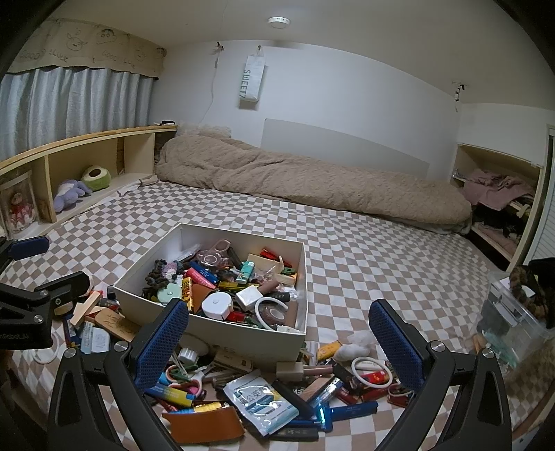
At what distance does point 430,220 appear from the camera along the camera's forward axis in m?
0.960

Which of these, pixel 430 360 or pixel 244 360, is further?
pixel 244 360

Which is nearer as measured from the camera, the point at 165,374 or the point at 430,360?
the point at 430,360

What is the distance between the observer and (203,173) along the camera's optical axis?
1.031 meters

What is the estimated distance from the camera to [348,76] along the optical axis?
1004mm

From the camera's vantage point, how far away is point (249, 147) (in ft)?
3.898

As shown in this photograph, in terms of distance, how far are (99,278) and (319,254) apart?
25.30 inches

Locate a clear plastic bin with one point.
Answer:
[513, 312]

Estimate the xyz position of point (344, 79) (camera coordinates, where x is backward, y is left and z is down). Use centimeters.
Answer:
(-101.7, -40.2, -99.2)

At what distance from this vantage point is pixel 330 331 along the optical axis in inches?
15.82

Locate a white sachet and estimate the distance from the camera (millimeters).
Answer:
[262,404], 229 millimeters

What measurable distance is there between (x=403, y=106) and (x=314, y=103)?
2.000ft

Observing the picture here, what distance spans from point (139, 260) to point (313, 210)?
2.688ft

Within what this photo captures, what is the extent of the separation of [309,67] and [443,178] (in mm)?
1216

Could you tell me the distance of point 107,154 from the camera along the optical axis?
2.792ft

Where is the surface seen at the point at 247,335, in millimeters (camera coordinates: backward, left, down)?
(-261, 42, 128)

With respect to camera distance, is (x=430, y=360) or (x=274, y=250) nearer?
(x=430, y=360)

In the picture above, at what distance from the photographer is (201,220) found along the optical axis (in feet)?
2.474

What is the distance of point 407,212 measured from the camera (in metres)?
0.976

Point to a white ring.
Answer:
[371, 371]
